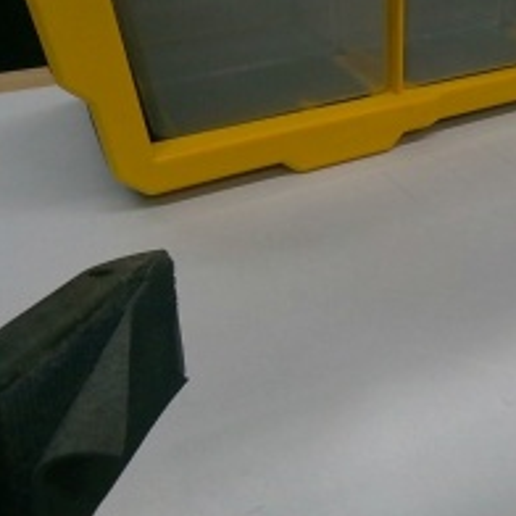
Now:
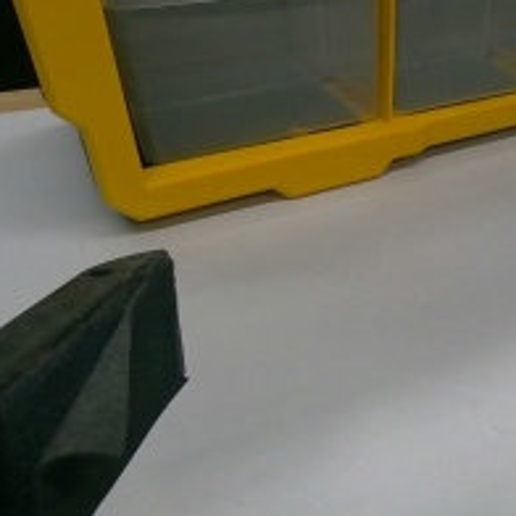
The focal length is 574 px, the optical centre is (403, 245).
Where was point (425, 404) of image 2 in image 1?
[432, 376]
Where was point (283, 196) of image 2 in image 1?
[292, 170]
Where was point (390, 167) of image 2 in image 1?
[401, 140]
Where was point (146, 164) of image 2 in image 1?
[154, 138]
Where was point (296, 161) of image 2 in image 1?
[305, 135]
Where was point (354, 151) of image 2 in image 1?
[363, 124]
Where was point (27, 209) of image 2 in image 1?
[40, 184]
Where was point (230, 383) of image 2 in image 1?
[238, 355]
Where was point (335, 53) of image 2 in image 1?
[343, 24]
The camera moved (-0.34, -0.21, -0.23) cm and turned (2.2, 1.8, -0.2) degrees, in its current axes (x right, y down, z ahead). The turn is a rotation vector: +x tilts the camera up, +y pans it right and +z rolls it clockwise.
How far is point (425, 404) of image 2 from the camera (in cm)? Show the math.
Match in image 1: (432, 376)
Lens distortion: small
Corrected for the turn = (432, 376) rotated by (-2.2, -1.8, 0.2) degrees = (414, 399)
Parallax in x = 414 - 425 = -11 px
Pixels from centre = 414 - 403 = 11 px
Depth = (focal length × move right - pixels from centre × move ahead) / parallax = (574 × (-0.34) - 11 × (-0.23)) / (-11) = (-195.16 - (-2.53)) / (-11) = -192.63 / (-11) = 17.5 cm
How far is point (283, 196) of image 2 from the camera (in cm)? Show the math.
Match in image 1: (292, 170)
Lens distortion: small
Corrected for the turn = (292, 170) rotated by (-2.2, -1.8, 0.2) degrees = (274, 191)
Parallax in x = 274 - 283 = -9 px, too small to triangulate
Estimated depth ≈ 27.9 cm
